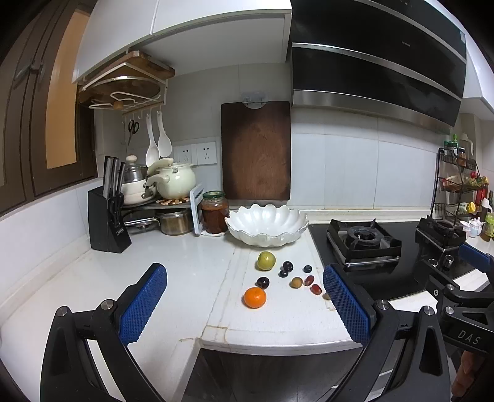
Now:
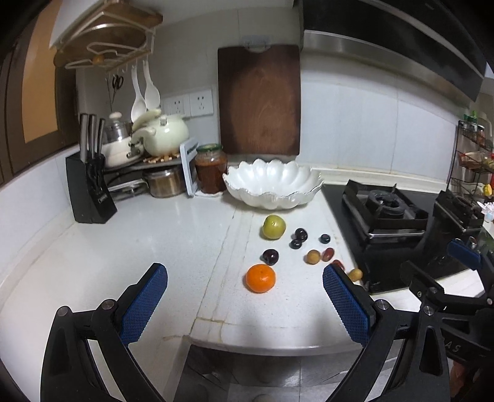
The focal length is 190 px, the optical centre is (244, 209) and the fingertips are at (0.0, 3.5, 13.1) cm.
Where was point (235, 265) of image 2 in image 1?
[235, 289]
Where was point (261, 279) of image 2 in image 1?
[255, 297]
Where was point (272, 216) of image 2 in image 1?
[264, 252]
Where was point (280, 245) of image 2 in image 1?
[271, 274]
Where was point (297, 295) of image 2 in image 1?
[283, 309]
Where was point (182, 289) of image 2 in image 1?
[193, 305]
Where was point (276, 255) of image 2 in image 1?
[267, 281]
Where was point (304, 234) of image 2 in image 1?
[290, 266]
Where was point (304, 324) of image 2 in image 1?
[289, 329]
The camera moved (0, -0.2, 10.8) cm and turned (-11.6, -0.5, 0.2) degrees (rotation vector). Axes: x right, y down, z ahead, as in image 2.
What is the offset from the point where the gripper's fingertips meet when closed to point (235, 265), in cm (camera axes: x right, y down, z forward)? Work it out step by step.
In image 1: (235, 289)
Lens distortion: too large to triangulate
Estimated depth ~ 33.1 cm
Right of the camera ~ -1.7 cm
Down from the camera ~ 10.1 cm
From the fingertips = (right, down, depth) - fingertips = (-1.7, 10.1, 33.1) - (0.0, 3.5, 13.1) = (-1.7, 6.6, 20.0) cm
Between the fingers? no
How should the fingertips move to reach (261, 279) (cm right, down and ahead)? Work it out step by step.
In image 1: (255, 297)
Lens distortion: too large to triangulate
Estimated depth ~ 26.5 cm
Right of the camera ~ 2.5 cm
Down from the camera ~ 10.2 cm
From the fingertips = (right, down, depth) - fingertips = (2.5, 10.2, 26.5) - (0.0, 3.5, 13.1) = (2.5, 6.7, 13.4) cm
Between the fingers? no
